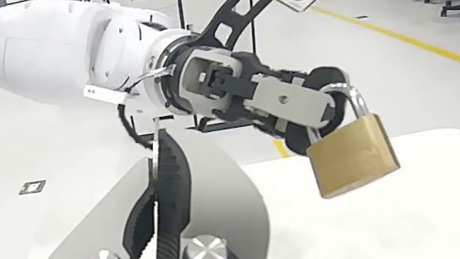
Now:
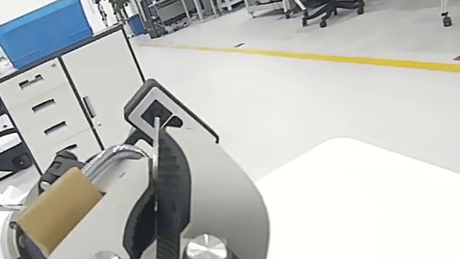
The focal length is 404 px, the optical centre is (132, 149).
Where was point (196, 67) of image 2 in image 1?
[306, 26]
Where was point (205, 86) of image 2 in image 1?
[311, 51]
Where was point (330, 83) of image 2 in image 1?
[450, 85]
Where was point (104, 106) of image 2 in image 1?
hidden
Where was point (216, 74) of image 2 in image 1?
[327, 42]
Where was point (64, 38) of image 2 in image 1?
out of view
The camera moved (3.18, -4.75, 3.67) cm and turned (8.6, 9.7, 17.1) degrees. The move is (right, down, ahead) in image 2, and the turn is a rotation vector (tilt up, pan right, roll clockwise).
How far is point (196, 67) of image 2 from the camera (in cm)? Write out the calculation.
In image 1: (306, 26)
Lens distortion: small
Corrected for the turn = (306, 26) rotated by (-8.6, -9.7, -17.1) degrees = (195, 62)
Parallax in y = 62 - 67 = -5 px, too small to triangulate
Estimated depth ≈ 424.6 cm
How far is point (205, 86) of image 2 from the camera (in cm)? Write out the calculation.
In image 1: (311, 51)
Lens distortion: small
Corrected for the turn = (311, 51) rotated by (-8.6, -9.7, -17.1) degrees = (206, 82)
Parallax in y = 82 - 86 = -4 px, too small to triangulate
Estimated depth ≈ 356.6 cm
